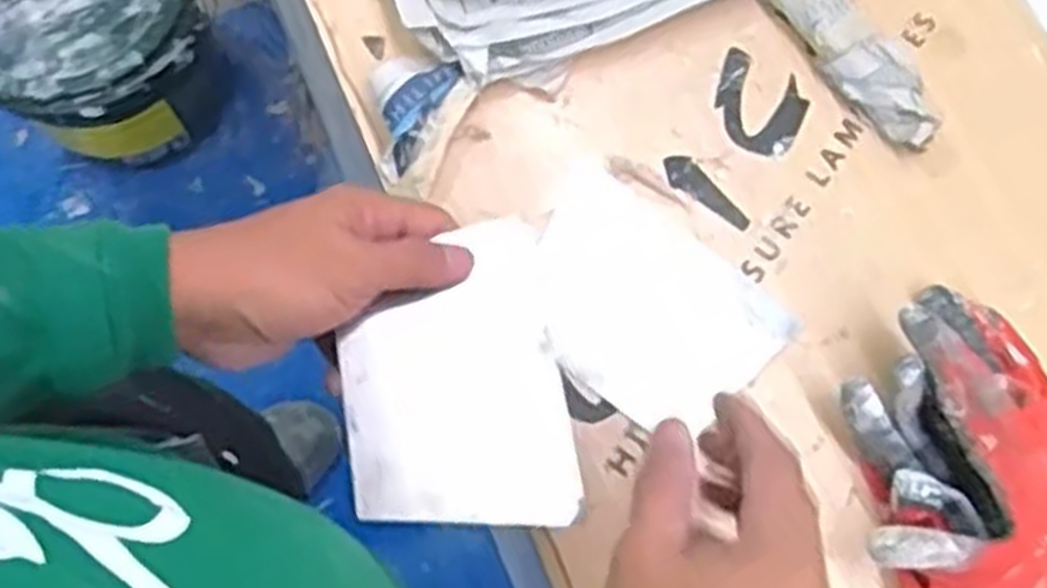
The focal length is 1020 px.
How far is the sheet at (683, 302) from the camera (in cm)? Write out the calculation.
Edges: (556, 200), (767, 367)
Actual size ≈ 14.3 cm
Apparent size = √((767 − 556)² + (367 − 200)²) = 269 px
Distance = focal length × actual size / apparent size = 1020 × 14.3 / 269 = 54.2 cm
